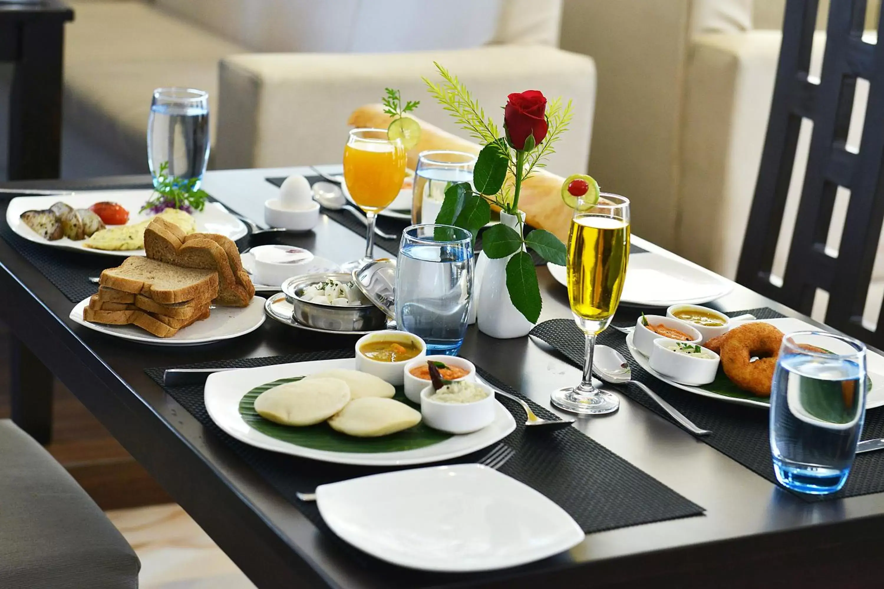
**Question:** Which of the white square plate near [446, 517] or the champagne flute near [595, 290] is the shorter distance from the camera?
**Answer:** Looks like the white square plate.

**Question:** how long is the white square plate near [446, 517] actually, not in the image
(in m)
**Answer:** 0.2 m or so.

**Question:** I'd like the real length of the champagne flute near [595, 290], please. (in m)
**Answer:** Approximately 0.2 m.

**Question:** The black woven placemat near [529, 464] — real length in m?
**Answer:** That's around 0.5 m.

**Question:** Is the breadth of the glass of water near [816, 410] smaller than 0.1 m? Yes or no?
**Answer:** yes

